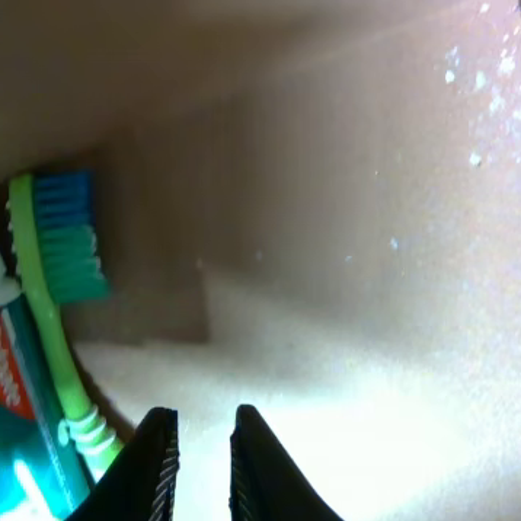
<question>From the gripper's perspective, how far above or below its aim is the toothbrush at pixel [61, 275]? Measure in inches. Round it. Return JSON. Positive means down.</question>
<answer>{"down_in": -1}</answer>
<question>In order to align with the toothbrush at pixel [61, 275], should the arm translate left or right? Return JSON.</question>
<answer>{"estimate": "left"}</answer>
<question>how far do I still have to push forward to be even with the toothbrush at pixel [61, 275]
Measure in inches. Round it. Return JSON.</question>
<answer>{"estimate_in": 1}</answer>
